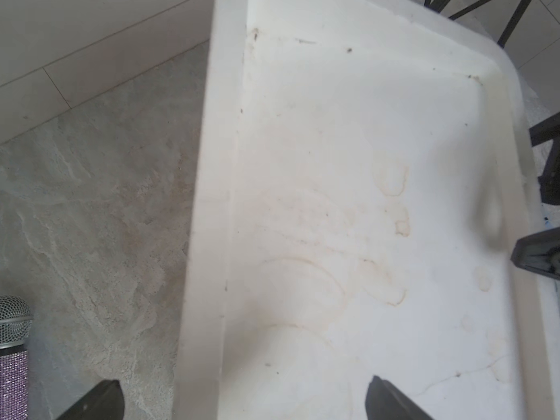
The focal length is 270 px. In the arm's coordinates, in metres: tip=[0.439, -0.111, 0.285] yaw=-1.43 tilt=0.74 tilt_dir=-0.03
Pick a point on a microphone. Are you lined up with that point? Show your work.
Microphone: at (3, 320)
Spot straight below the gripper: (236, 371)
Gap right in the picture ≈ -0.218 m
Gap up in the picture ≈ 0.019 m
Picture right, in the arm's axes = (cos(yaw), sin(yaw)) = (cos(-1.43), sin(-1.43)) = (0.140, -0.990)
Picture up, in the arm's axes = (-sin(yaw), cos(yaw)) = (0.990, 0.140)
Move = gap right × picture right + gap up × picture up = -0.218 × (0.140, -0.990) + 0.019 × (0.990, 0.140) = (-0.012, 0.218) m
Goal = tip + move = (0.439, -0.111) + (-0.012, 0.218) = (0.427, 0.107) m
Length of the move = √((-0.012)² + 0.218²) = 0.218 m
Lined up (within 0.02 m)? 0.218 ≥ 0.02, so no
